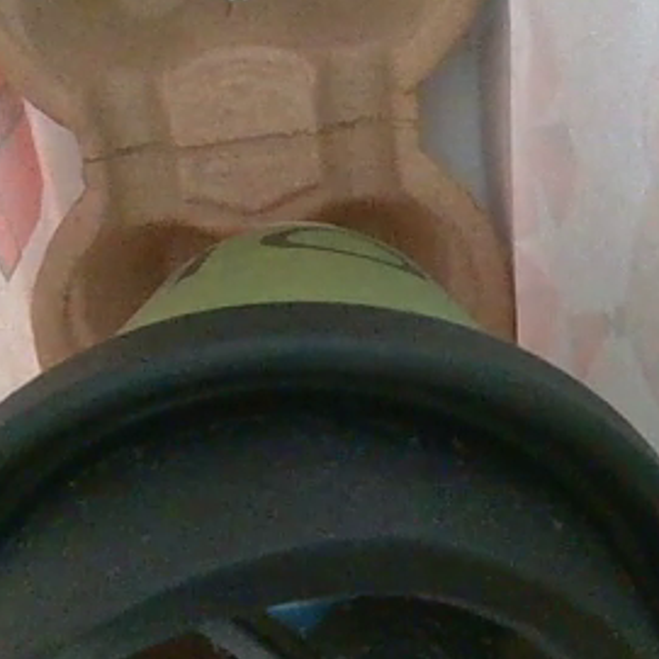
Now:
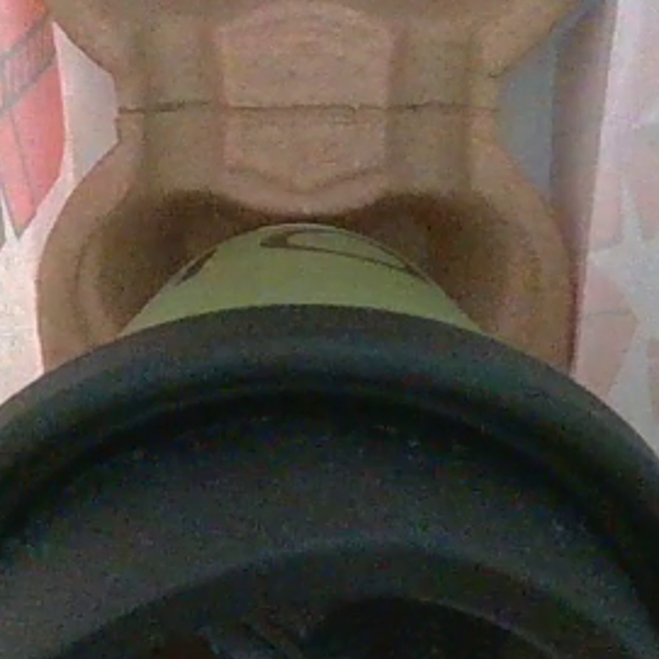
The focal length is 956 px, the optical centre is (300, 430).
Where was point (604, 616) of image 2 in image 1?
on the gripper
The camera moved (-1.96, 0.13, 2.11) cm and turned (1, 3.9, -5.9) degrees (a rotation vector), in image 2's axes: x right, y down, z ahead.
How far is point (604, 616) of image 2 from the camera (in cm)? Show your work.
In image 1: it moves with the camera, so can't triangulate
Estimated depth ≈ 7.1 cm
